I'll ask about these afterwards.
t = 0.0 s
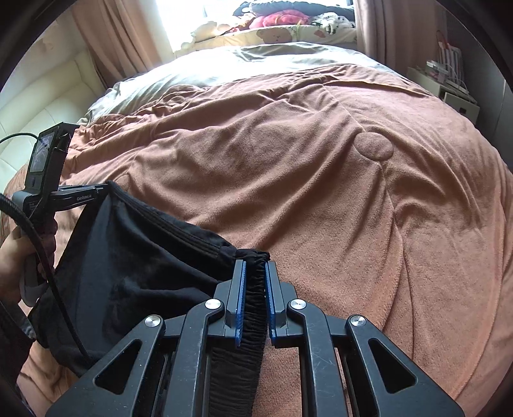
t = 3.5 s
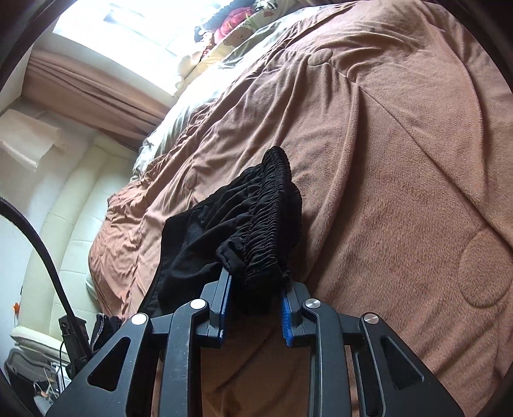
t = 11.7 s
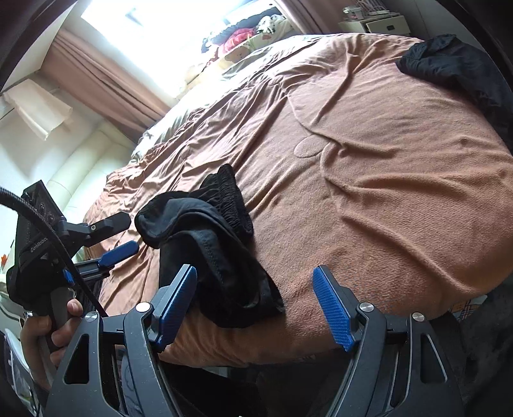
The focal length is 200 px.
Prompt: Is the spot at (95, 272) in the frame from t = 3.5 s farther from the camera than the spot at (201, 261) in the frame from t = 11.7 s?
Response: Yep

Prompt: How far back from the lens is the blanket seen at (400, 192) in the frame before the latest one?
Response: Roughly 12.8 cm

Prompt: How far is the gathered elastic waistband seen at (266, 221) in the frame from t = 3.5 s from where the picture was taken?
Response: Roughly 11.1 cm

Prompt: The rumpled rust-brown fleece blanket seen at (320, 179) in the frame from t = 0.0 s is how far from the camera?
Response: Roughly 20.3 cm

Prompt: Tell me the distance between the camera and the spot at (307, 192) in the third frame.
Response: Roughly 26.9 cm

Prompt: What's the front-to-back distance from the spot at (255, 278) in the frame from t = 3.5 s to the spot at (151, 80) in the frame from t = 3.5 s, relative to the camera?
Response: Roughly 100.4 cm

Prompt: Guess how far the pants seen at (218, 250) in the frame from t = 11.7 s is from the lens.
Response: Roughly 20.9 cm

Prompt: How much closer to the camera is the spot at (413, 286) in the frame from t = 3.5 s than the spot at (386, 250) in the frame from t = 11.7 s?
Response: 6.0 cm

